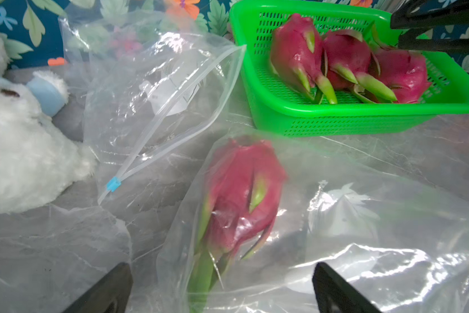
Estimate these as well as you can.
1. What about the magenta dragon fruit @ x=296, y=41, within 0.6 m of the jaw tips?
yes
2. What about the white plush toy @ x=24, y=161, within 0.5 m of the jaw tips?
yes
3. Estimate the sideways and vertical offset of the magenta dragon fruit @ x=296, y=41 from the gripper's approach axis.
right: 0.121 m, up: 0.121 m
